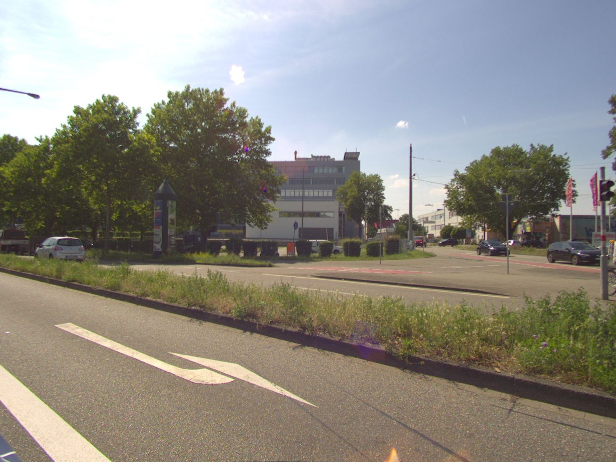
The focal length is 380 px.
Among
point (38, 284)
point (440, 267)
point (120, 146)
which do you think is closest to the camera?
point (38, 284)

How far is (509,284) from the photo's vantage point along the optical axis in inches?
538

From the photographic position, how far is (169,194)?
2536cm

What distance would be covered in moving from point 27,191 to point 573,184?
88.9 metres

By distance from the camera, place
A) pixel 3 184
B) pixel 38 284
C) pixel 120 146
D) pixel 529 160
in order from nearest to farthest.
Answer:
1. pixel 38 284
2. pixel 120 146
3. pixel 3 184
4. pixel 529 160

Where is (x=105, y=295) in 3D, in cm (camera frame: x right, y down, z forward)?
(-475, 147, 868)

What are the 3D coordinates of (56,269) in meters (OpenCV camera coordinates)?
(-8.23, 1.21, 12.03)

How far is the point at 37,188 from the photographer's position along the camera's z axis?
36.2 m

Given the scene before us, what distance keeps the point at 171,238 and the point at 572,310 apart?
74.1 ft

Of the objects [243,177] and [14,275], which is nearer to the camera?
[14,275]

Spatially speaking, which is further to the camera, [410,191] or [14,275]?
[410,191]

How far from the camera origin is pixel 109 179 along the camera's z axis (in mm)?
27980

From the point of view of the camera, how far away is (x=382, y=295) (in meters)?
10.5

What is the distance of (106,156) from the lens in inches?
1076

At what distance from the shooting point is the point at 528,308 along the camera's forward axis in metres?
8.76

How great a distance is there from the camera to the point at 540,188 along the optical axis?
79.1 meters

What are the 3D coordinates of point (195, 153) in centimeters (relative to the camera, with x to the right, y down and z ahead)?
(-1031, -692, 3459)

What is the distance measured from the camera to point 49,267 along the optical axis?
12.6 m

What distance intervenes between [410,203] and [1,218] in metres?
56.1

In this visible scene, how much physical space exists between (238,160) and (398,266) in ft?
55.7

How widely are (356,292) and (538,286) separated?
651cm

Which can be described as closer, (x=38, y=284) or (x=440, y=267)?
(x=38, y=284)

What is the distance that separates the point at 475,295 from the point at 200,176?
26462 mm
